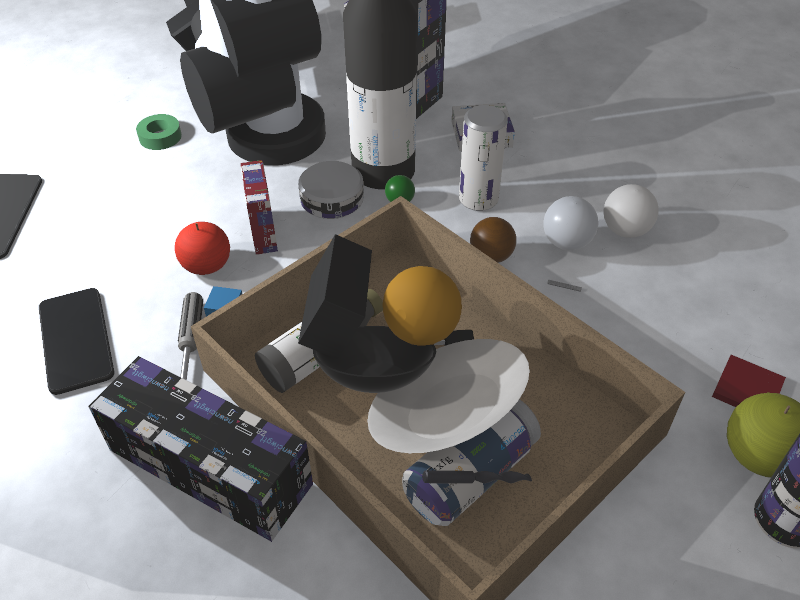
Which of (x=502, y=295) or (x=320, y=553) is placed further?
(x=502, y=295)

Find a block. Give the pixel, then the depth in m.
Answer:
[336,297], 0.795 m

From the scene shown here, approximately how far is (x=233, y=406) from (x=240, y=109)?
1.478ft

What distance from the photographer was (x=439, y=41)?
1177 mm

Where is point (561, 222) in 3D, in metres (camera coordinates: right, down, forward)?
(0.194, -0.093, 0.989)

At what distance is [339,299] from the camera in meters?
0.80

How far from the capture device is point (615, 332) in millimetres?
942

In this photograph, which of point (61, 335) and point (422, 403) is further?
point (61, 335)

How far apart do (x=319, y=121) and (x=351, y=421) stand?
0.49 m

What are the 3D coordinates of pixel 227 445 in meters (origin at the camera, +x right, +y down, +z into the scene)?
(-0.157, 0.133, 0.750)

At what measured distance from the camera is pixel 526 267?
3.324ft

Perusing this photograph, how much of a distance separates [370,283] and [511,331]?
0.18 metres

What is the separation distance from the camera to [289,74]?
107.0 centimetres

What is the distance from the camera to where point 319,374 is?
0.90 meters

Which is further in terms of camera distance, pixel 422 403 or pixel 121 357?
pixel 121 357

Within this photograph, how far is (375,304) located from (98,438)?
32.4 centimetres

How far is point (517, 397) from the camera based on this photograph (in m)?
0.75

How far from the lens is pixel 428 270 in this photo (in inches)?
32.56
